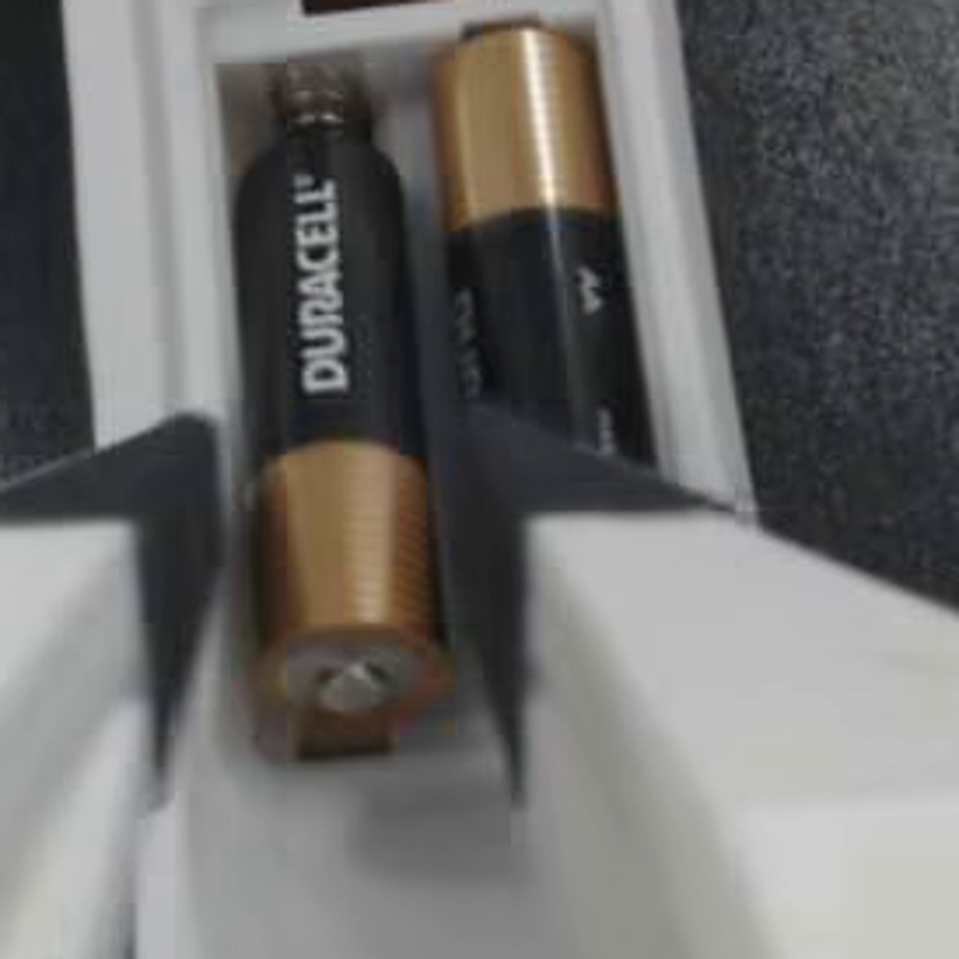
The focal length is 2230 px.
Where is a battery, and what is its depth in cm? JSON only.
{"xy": [540, 271], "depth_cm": 17.0}
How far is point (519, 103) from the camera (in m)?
0.174
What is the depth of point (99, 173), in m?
0.200
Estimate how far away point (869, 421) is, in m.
0.188
